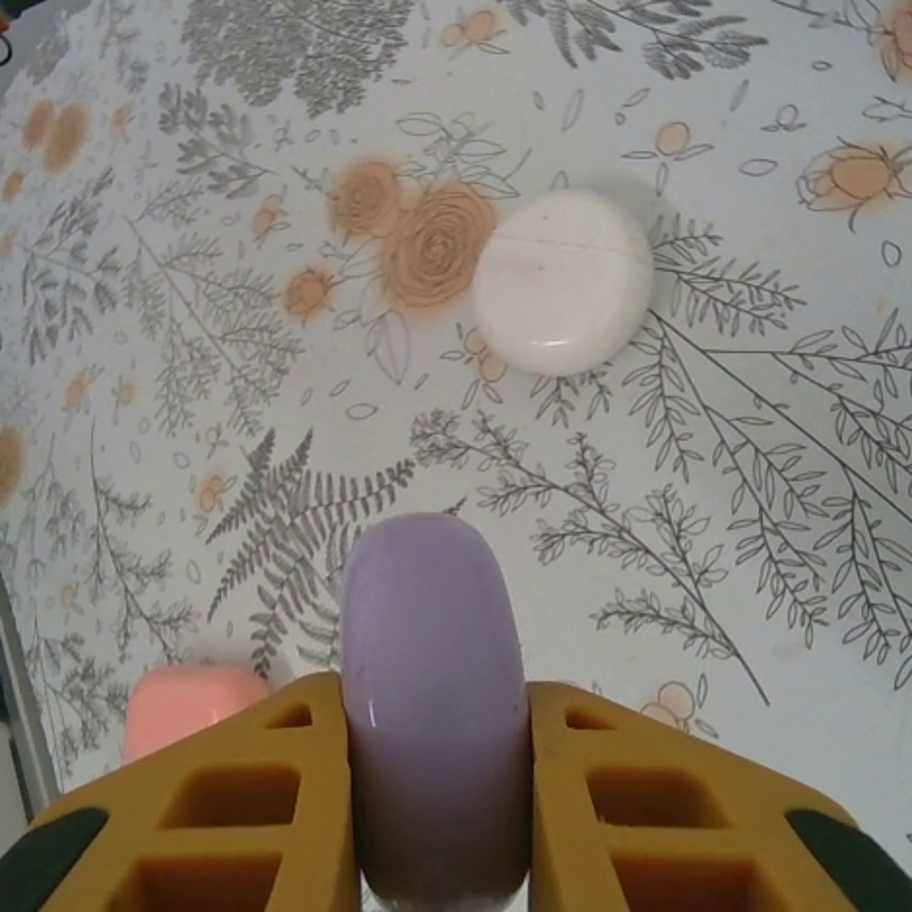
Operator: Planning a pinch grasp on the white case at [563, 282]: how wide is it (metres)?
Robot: Probably around 0.048 m.
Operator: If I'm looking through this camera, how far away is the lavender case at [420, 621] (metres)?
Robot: The camera is 0.081 m from the lavender case at [420, 621].
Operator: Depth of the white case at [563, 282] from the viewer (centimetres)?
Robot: Looks like 19.1 cm.
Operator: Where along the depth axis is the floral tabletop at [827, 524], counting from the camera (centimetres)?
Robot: Close to 16.5 cm.
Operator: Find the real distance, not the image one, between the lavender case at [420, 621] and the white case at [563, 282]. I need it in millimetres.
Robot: Roughly 129 mm.
